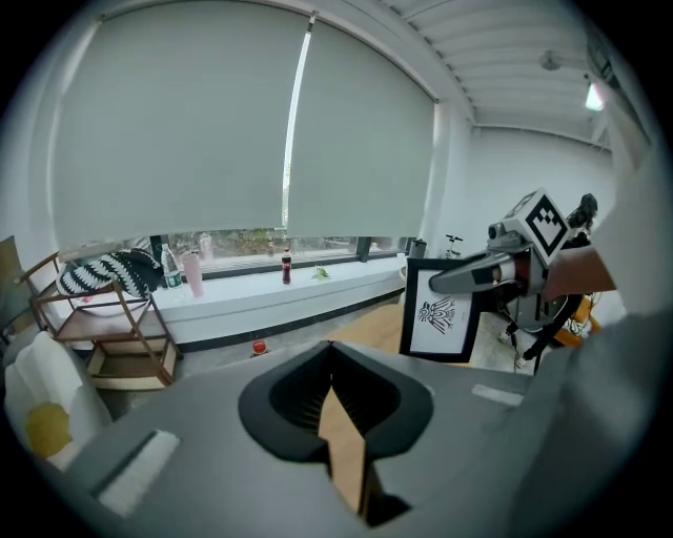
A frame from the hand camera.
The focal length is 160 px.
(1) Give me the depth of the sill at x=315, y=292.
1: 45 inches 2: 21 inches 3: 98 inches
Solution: 1
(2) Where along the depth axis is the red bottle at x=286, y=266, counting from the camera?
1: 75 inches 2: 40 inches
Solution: 2
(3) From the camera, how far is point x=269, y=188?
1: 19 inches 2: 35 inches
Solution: 2
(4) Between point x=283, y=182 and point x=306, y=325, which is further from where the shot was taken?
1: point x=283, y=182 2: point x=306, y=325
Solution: 2
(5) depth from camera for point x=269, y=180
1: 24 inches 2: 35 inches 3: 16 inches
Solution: 2
